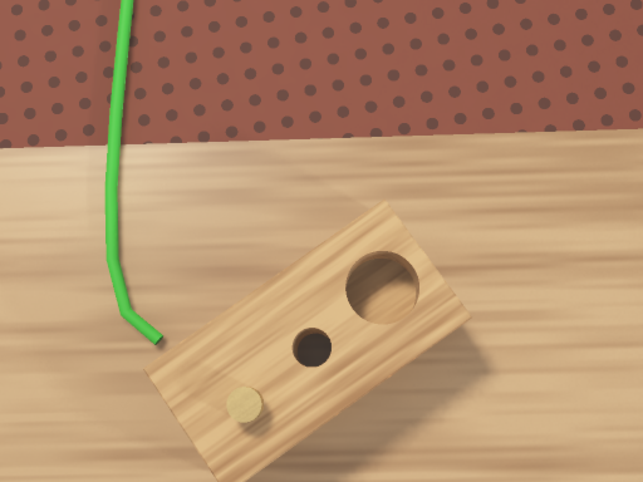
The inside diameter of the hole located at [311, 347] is 12 millimetres.
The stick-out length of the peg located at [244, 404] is 8 millimetres.
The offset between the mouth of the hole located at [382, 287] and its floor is 16 millimetres.
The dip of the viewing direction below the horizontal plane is 80 deg.
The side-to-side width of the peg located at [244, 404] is 11 millimetres.
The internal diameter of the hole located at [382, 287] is 23 millimetres.
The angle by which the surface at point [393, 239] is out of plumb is 90 deg.
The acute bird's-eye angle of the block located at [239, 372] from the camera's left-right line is 35 deg.
